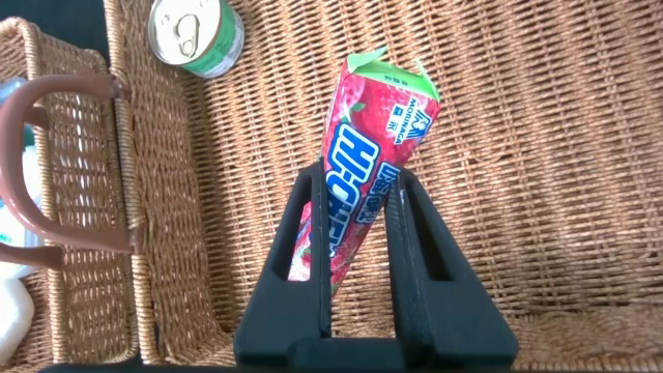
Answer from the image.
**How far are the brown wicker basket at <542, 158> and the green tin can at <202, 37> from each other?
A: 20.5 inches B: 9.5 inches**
B

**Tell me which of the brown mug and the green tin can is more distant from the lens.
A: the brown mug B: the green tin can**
B

